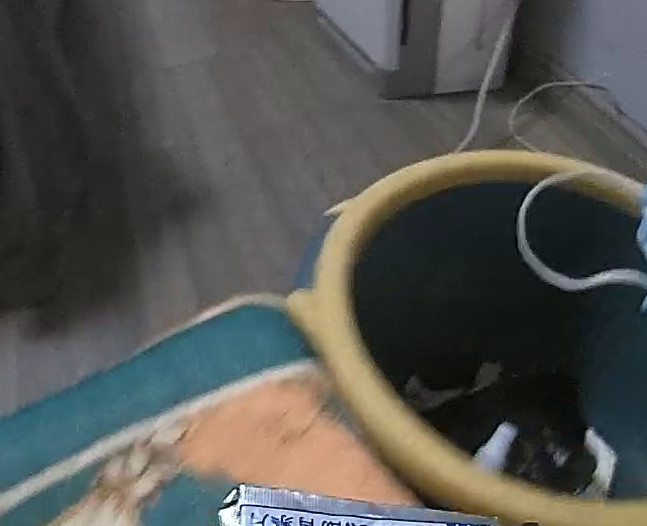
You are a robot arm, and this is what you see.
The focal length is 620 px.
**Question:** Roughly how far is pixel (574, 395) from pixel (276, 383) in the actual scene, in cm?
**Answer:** Just about 28.3 cm.

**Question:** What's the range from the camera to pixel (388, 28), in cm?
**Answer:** Its depth is about 94.3 cm.

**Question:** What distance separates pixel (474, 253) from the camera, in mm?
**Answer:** The camera is 411 mm from pixel (474, 253).

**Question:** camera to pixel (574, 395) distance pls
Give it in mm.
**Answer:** Somewhere near 458 mm.

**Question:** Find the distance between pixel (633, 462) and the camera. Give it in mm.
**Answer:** Around 414 mm.

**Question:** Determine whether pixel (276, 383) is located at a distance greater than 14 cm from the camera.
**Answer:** Yes.

